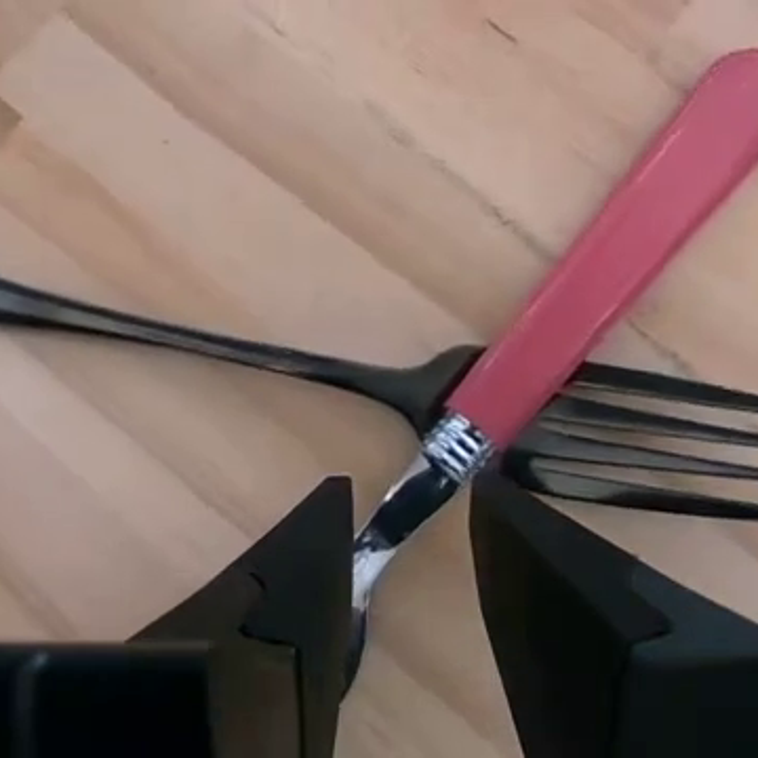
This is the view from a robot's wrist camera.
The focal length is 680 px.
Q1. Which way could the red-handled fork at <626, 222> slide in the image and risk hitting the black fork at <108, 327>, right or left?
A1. Left

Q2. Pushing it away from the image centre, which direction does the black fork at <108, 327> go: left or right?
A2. Left

